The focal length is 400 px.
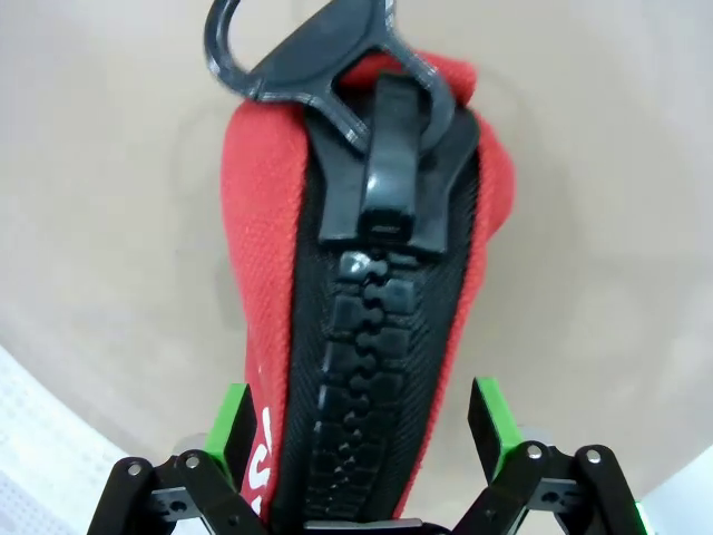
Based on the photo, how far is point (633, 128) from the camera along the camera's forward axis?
13.0cm

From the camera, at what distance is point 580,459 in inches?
3.35

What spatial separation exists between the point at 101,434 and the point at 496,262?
27.3 cm

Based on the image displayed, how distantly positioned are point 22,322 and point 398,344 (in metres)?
0.25

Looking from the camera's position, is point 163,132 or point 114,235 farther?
point 114,235

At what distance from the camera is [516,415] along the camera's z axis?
0.20 metres

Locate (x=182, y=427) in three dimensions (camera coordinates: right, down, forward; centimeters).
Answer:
(-10.5, 9.1, 21.6)

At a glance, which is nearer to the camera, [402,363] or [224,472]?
[402,363]

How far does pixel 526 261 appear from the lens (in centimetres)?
15.8

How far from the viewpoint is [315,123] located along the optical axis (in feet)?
0.23

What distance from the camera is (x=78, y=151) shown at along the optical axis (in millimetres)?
147

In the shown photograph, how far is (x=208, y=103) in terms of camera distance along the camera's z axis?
13.8 cm

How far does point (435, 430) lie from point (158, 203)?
17.6cm

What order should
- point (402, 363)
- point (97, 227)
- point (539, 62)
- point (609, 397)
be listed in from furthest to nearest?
point (609, 397), point (97, 227), point (539, 62), point (402, 363)

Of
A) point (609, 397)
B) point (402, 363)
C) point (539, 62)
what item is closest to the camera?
point (402, 363)

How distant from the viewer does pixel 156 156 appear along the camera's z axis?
0.15 m

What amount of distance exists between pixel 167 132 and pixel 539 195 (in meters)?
0.15

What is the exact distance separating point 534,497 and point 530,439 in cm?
1.9

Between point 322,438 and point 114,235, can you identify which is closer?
point 322,438

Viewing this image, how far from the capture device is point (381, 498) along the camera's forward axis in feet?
0.27

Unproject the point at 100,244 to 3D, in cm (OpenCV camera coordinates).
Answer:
(-12.2, -1.5, 16.7)

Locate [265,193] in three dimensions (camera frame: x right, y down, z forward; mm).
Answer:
(-16, -15, 70)

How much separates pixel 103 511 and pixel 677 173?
9.19 inches
